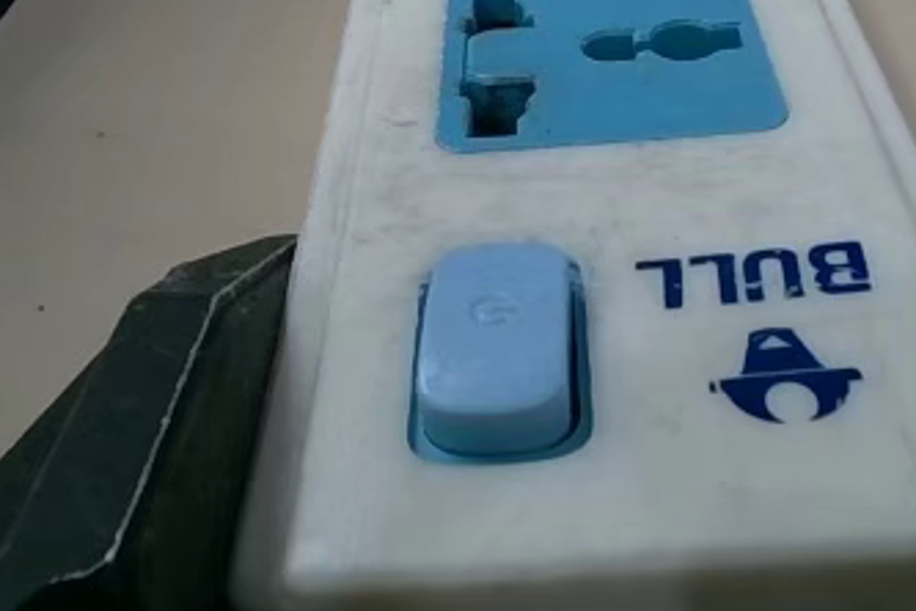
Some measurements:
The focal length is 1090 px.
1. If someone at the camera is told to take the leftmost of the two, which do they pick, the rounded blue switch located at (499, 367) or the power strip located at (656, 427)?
the rounded blue switch
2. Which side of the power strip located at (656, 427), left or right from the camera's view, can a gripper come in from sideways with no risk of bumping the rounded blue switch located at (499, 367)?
right
